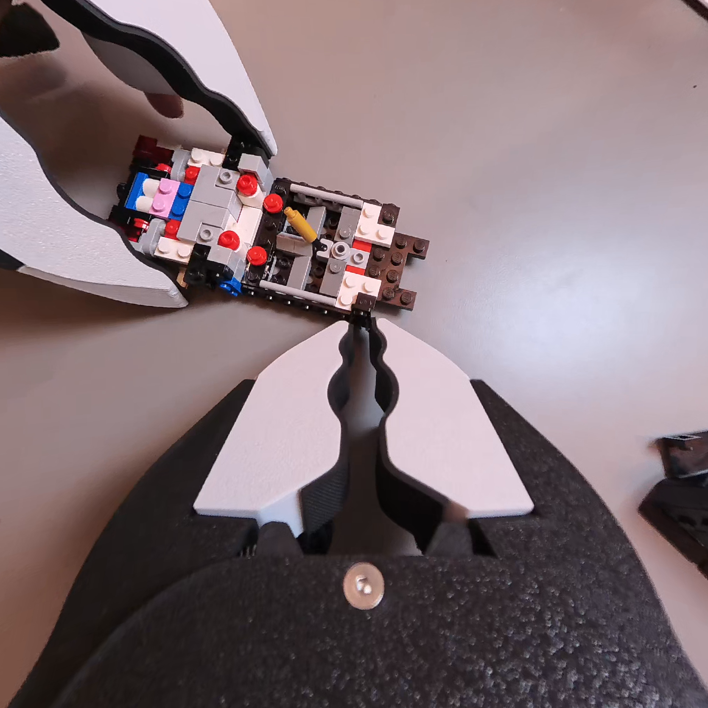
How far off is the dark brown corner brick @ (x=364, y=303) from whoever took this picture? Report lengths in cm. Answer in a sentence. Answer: The dark brown corner brick @ (x=364, y=303) is at a depth of 14.1cm.
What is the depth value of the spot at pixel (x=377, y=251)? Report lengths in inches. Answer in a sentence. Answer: In camera coordinates, the spot at pixel (x=377, y=251) has a depth of 5.8in.
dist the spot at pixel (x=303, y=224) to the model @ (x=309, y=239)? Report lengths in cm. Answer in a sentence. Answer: Going straight from the spot at pixel (x=303, y=224) to the model @ (x=309, y=239) covers 0.7cm.
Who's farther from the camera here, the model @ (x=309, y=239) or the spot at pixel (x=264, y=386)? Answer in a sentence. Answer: As for the model @ (x=309, y=239) and the spot at pixel (x=264, y=386), the farther away is the model @ (x=309, y=239).
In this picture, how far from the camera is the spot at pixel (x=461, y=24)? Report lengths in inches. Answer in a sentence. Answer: Seen from the camera, the spot at pixel (x=461, y=24) lies at a depth of 6.7in.
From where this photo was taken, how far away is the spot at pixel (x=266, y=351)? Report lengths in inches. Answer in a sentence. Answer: The estimated depth of the spot at pixel (x=266, y=351) from the camera is 5.9in.
